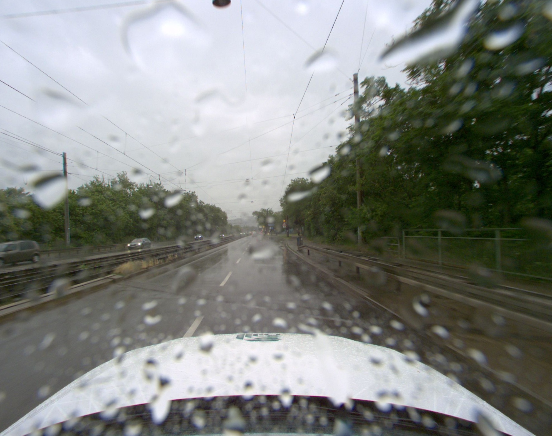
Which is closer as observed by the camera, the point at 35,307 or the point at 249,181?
the point at 35,307

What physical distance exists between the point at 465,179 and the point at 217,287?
442 inches

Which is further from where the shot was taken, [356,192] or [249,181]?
[249,181]

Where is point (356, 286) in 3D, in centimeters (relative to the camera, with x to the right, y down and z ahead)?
(208, 178, 720)

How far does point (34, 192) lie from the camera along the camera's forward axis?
39356 mm

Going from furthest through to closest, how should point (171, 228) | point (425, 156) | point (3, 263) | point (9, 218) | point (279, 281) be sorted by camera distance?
point (171, 228) > point (9, 218) > point (3, 263) > point (425, 156) > point (279, 281)

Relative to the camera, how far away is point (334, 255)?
1088 cm

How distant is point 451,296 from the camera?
431 cm

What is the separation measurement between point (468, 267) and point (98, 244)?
1658 inches

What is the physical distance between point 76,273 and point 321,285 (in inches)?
367

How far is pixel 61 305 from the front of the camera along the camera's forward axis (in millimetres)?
5669

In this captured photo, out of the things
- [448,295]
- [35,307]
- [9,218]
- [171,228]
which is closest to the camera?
[448,295]

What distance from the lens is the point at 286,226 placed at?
69.3 meters

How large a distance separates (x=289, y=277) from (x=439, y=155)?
9076 mm

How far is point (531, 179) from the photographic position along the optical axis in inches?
436

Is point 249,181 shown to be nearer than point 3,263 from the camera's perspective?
No

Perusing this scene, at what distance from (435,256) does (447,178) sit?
3830mm

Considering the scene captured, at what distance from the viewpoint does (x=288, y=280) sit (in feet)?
28.6

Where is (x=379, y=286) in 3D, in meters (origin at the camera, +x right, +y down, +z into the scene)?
(2.60, 1.74, 7.00)

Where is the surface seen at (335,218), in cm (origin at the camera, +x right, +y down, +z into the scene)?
(505, 12, 2381)

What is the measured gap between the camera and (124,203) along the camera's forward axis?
2201 inches

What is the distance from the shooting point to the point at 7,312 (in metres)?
4.54

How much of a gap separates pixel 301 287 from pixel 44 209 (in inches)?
1439
